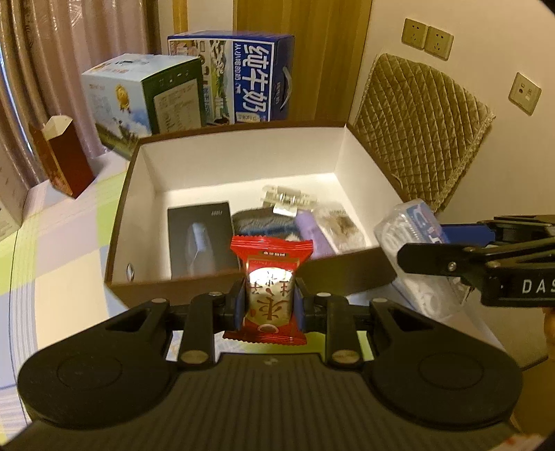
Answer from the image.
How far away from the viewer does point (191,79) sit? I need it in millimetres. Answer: 379
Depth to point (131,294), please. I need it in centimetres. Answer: 20.5
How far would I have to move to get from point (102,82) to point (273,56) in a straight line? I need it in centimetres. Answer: 32.4
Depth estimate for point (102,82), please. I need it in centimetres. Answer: 35.4
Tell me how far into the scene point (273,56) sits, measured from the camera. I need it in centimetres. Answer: 40.0
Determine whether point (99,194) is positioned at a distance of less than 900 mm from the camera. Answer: Yes
